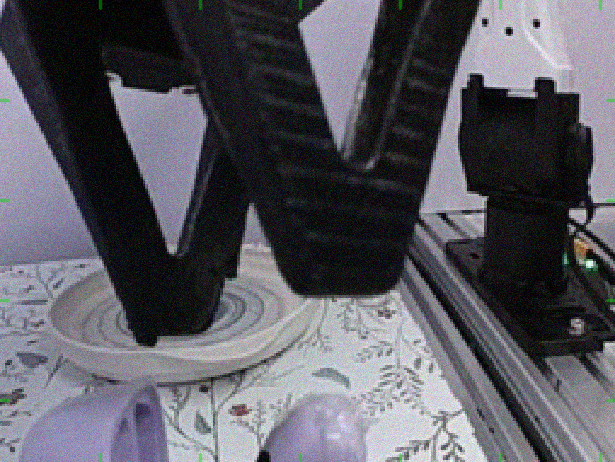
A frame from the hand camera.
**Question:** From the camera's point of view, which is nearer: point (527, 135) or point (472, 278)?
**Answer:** point (527, 135)

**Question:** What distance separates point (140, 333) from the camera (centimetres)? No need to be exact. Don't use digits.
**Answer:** ten centimetres

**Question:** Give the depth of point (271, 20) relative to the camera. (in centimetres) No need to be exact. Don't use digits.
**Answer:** six centimetres

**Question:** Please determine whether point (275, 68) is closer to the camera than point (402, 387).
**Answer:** yes

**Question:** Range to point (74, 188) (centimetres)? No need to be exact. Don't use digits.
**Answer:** ten centimetres

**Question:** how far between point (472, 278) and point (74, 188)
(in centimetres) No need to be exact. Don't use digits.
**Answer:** thirty-eight centimetres

